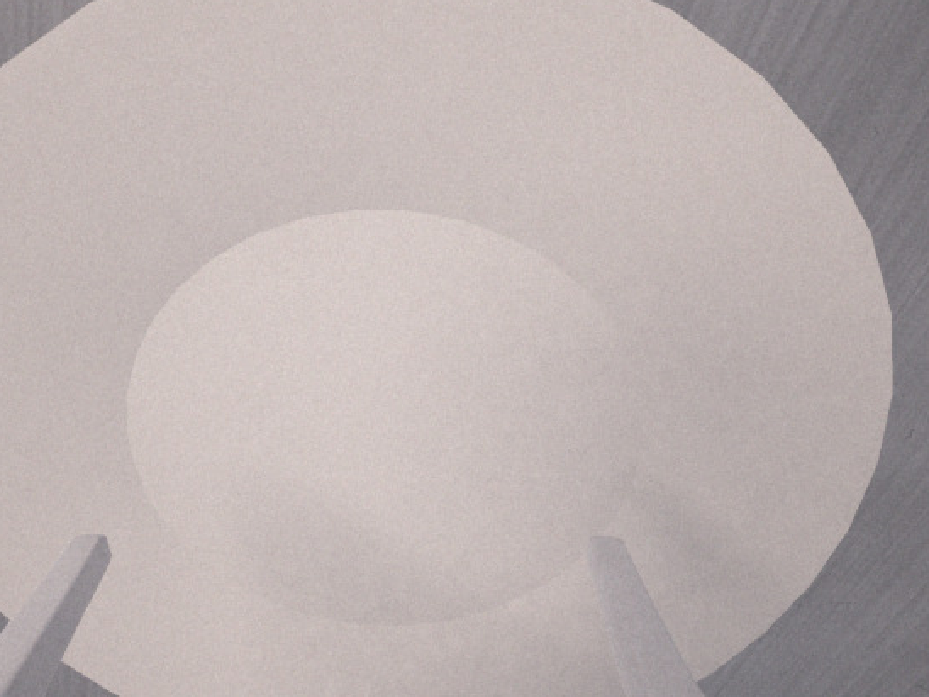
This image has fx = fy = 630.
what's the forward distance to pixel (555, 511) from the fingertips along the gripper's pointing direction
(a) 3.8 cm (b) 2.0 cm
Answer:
(a) 3.8 cm
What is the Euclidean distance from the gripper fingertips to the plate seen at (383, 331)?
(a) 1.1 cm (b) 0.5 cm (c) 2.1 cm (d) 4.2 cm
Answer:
(d) 4.2 cm
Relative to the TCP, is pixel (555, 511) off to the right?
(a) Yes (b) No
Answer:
(a) Yes
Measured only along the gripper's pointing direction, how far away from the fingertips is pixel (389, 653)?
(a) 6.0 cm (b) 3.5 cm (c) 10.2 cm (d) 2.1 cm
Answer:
(b) 3.5 cm
